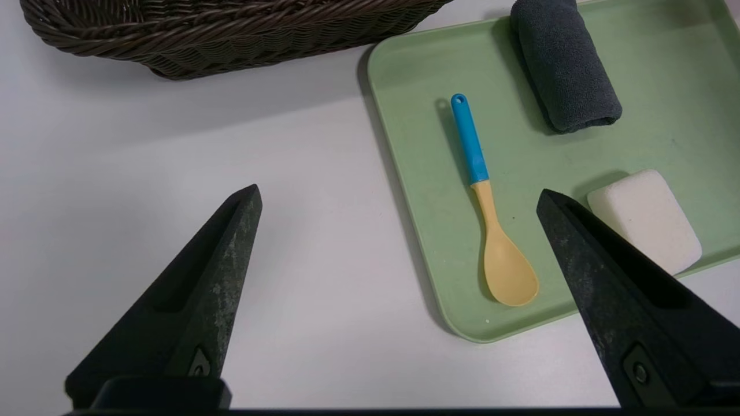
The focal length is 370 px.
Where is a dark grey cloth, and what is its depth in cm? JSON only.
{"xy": [574, 88], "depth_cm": 30.0}
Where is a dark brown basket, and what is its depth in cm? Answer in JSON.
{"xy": [193, 38], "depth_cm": 21.7}
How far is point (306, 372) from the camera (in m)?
0.274
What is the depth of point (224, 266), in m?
0.090
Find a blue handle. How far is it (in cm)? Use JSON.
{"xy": [461, 108], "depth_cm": 31.0}
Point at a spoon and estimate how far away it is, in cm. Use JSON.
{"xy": [512, 282], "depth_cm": 29.6}
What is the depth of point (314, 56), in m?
0.330
